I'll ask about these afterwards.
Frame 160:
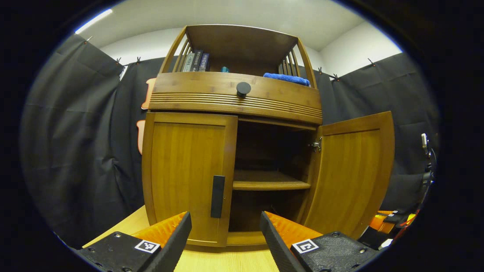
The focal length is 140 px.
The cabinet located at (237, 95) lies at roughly 40.3 cm from the camera.
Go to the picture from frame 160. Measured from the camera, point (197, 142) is 37.5 cm away.
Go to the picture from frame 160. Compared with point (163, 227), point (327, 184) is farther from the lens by 24.9 cm.
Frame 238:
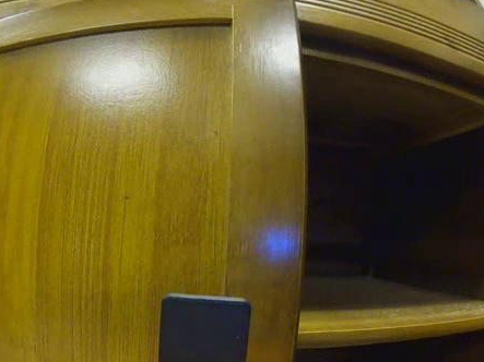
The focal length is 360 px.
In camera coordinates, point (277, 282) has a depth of 14.1 cm.
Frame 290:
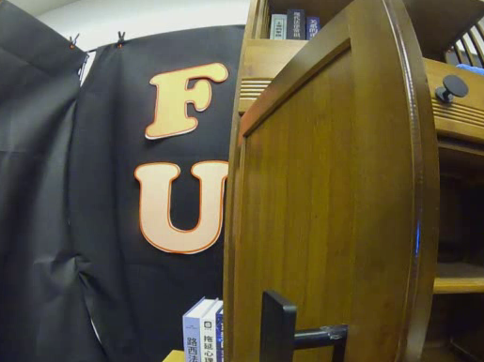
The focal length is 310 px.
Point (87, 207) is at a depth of 96.6 cm.
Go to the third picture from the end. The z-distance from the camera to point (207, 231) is 35.7 cm.
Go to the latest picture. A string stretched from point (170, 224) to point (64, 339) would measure 59.3 cm.
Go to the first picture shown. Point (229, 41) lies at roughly 63.5 cm from the camera.
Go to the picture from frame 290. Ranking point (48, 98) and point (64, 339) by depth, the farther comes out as point (48, 98).
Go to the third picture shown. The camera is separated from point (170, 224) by 93.9 cm.
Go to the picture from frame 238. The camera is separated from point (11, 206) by 15.3 cm.
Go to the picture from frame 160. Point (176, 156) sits 36.1 cm from the camera.
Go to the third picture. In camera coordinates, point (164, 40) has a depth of 110.4 cm.
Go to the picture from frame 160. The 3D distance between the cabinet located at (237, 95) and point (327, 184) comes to 40.4 cm.
